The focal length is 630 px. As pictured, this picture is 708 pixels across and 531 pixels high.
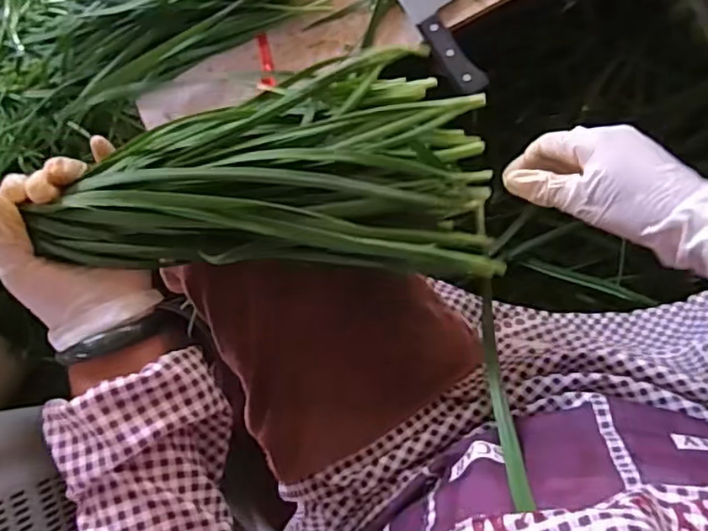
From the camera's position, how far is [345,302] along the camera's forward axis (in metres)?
0.484

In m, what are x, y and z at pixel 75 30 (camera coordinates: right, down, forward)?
(-0.316, -0.268, 0.690)

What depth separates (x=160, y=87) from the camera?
69.1cm

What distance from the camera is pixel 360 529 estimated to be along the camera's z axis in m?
0.487

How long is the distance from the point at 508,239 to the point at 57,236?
49.2 centimetres

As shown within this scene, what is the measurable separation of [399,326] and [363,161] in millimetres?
154

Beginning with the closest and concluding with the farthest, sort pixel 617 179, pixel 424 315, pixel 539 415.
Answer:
pixel 617 179 → pixel 539 415 → pixel 424 315

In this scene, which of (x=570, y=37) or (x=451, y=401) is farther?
(x=570, y=37)

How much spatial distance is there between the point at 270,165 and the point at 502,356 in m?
0.271

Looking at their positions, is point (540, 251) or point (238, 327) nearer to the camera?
point (238, 327)

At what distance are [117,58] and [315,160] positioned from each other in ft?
1.232

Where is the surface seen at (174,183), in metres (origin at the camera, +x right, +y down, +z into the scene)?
(-0.120, -0.056, 0.415)

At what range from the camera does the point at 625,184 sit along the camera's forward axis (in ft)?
1.253

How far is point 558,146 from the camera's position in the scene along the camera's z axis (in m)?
0.425

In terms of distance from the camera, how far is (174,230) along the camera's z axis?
0.421m

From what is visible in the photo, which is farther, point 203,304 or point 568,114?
point 568,114

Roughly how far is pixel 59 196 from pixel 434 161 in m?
0.267

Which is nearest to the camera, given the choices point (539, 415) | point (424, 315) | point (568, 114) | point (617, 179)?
point (617, 179)

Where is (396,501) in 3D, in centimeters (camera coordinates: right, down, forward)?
(3.1, 17.1, 47.3)

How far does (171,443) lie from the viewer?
1.371 feet

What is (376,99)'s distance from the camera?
1.584 ft

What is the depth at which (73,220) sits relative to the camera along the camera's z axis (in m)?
0.406

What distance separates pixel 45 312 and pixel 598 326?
1.644 ft
